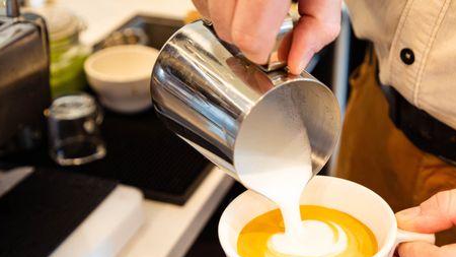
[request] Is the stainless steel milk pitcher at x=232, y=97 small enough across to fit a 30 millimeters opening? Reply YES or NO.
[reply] NO
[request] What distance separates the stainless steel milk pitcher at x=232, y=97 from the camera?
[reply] 19.3 inches
